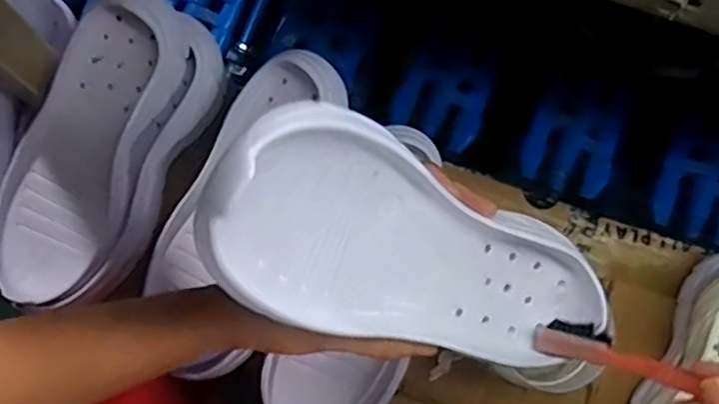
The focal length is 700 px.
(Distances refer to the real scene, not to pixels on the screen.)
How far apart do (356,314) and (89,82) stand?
33.6 cm

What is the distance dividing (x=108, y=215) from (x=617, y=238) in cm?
45.9

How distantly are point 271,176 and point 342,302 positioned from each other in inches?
3.29

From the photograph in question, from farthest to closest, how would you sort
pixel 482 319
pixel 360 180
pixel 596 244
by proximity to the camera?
pixel 596 244, pixel 482 319, pixel 360 180

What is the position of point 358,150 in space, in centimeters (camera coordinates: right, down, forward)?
(-0.1, -2.4, 32.0)

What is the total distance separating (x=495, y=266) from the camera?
1.289ft

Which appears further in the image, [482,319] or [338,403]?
[338,403]

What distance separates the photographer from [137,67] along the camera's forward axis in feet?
1.836

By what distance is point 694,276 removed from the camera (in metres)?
0.617

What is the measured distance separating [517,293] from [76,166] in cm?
37.9

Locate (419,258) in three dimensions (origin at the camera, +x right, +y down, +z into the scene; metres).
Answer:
(0.031, 0.029, 0.364)

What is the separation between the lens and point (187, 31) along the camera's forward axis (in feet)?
1.812

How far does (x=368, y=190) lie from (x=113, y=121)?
1.019 feet

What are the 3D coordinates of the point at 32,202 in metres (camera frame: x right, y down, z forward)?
(-0.273, 0.000, 0.584)

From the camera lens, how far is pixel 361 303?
35.3 centimetres

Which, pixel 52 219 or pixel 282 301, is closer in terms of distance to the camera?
pixel 282 301

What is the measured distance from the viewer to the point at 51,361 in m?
0.360

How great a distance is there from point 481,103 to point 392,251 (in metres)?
0.419

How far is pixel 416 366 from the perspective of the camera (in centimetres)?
62.7

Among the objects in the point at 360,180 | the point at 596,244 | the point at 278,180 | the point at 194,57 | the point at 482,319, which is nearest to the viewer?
the point at 278,180

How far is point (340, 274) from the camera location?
34.1 centimetres

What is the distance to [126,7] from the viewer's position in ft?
1.677
